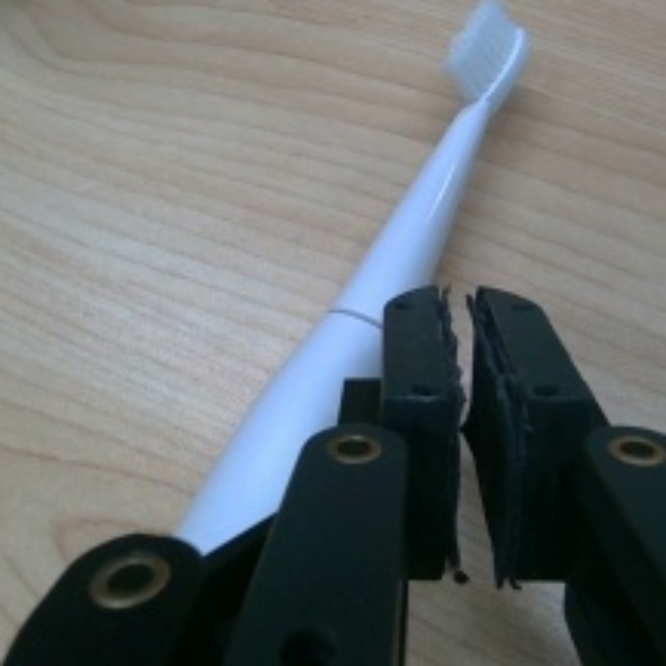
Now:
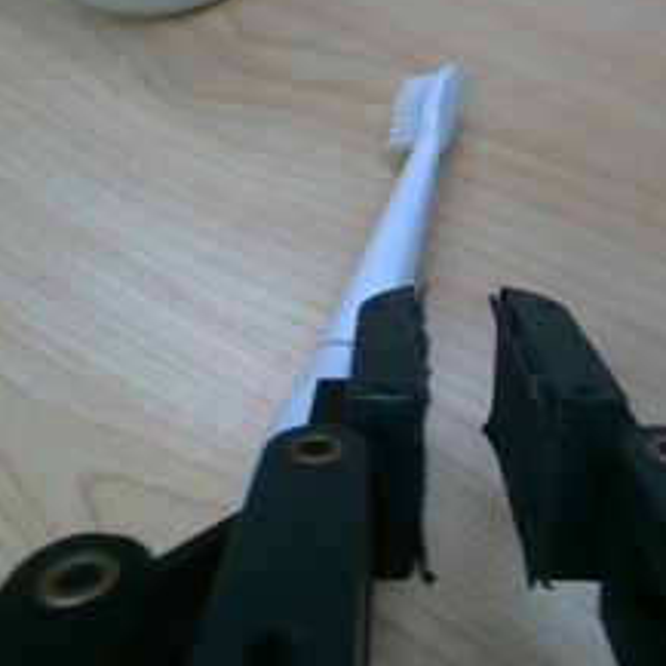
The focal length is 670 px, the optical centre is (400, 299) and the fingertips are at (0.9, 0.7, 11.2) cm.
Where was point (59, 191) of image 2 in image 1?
out of view
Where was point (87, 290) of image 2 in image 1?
out of view
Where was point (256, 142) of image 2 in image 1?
[137, 100]
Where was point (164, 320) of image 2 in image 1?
[38, 283]
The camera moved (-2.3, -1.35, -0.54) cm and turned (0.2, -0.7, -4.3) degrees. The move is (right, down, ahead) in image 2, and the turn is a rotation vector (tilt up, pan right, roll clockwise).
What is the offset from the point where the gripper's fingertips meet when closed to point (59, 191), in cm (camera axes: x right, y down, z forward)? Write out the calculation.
Match in image 1: out of view, so can't triangulate
Depth ≈ 16.9 cm
Right of the camera = (x - centre x) * depth / focal length = (59 - 400) * 16.9 / 670 = -8.6 cm
Down from the camera = (y - centre y) * depth / focal length = (191 - 299) * 16.9 / 670 = -2.7 cm
Offset = (right, down, depth) - fingertips = (-8.6, -2.7, 16.9) - (0.9, 0.7, 11.2) = (-9.5, -3.4, 5.7) cm
Between the fingers? no
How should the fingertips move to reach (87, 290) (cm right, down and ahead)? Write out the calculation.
Match in image 1: out of view, so can't triangulate
Depth ≈ 15.5 cm
Right of the camera = (x - centre x) * depth / focal length = (87 - 400) * 15.5 / 670 = -7.2 cm
Down from the camera = (y - centre y) * depth / focal length = (290 - 299) * 15.5 / 670 = -0.2 cm
Offset = (right, down, depth) - fingertips = (-7.2, -0.2, 15.5) - (0.9, 0.7, 11.2) = (-8.1, -0.9, 4.3) cm
Between the fingers? no
